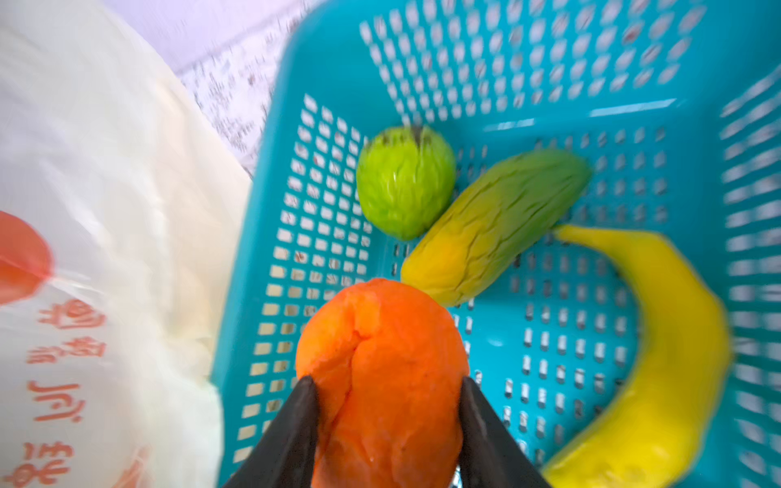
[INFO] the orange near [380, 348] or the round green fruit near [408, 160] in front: the orange
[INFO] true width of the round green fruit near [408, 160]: 0.064 m
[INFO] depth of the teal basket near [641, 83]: 0.157 m
